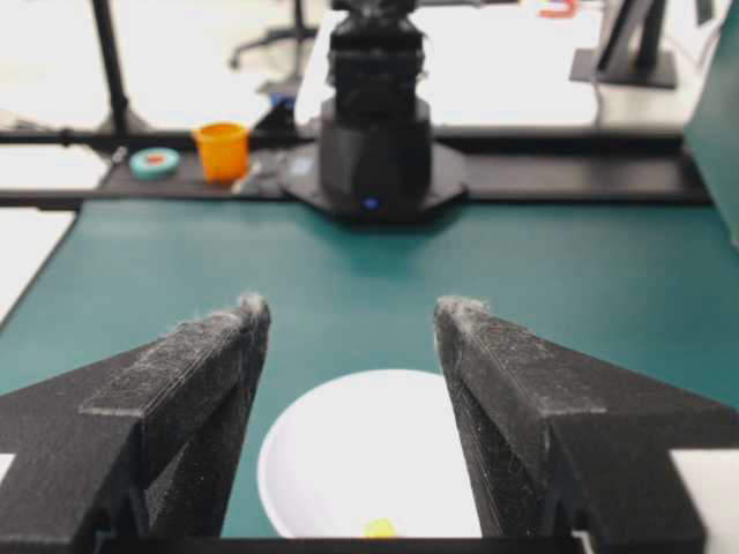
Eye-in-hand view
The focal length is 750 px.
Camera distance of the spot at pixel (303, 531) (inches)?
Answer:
15.9
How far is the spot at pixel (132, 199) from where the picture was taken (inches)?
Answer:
31.8
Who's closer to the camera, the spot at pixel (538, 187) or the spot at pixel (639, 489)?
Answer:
spot at pixel (639, 489)
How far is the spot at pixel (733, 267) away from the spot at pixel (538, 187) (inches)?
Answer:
8.5
